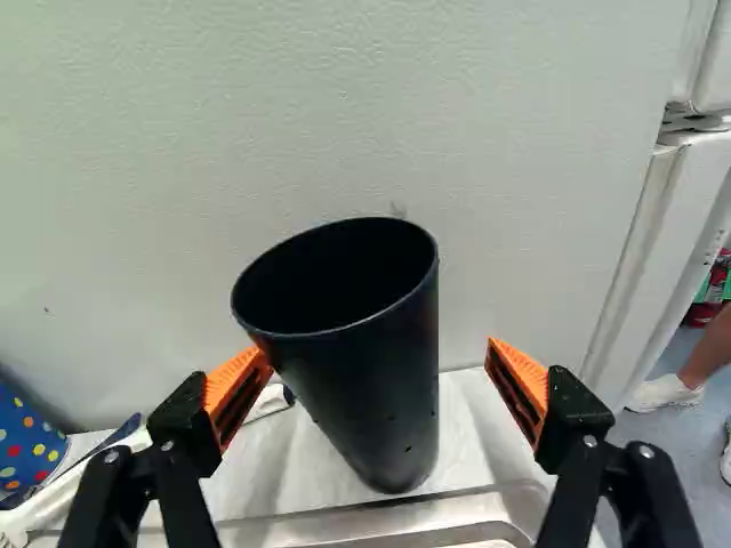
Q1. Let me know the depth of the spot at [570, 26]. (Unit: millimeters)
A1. 127 millimeters.

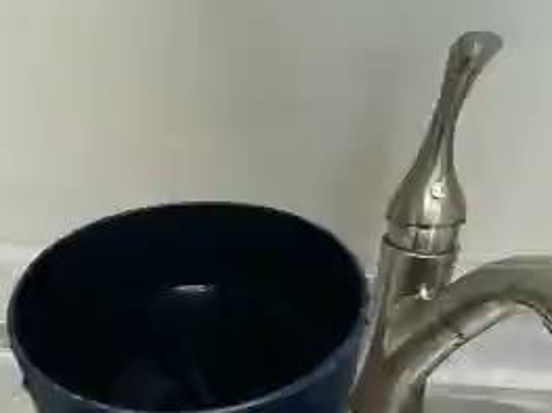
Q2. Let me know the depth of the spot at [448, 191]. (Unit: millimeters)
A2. 329 millimeters.

